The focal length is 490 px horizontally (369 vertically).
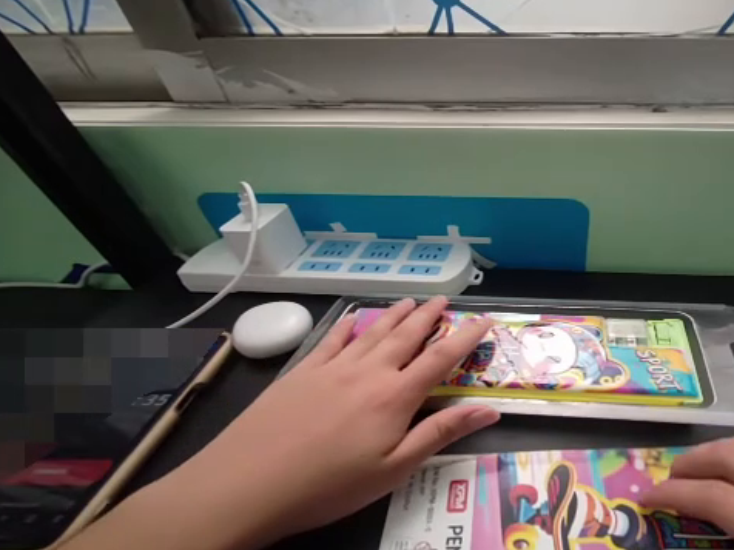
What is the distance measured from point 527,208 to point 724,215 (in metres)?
0.164

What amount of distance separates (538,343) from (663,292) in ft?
0.562

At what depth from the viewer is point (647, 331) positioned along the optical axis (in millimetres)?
282

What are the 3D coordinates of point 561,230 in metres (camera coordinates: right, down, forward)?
(0.164, -0.050, 0.395)

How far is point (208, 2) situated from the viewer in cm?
41.7

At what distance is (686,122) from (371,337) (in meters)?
0.297

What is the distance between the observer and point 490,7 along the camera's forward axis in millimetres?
337

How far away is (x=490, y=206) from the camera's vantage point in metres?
0.408

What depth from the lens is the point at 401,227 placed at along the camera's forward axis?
45.4cm

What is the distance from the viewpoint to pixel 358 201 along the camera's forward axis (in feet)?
1.470

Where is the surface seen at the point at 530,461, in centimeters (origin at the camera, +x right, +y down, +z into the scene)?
(8.8, 13.6, 26.4)

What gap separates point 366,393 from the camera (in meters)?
0.261

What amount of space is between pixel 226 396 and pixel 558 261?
0.284 meters

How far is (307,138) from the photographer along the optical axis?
420 millimetres

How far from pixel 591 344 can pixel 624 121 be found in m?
0.219

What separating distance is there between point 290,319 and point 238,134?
0.206 m

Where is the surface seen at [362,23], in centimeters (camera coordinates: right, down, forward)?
(-0.6, -26.3, 38.6)

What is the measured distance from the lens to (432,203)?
424 millimetres
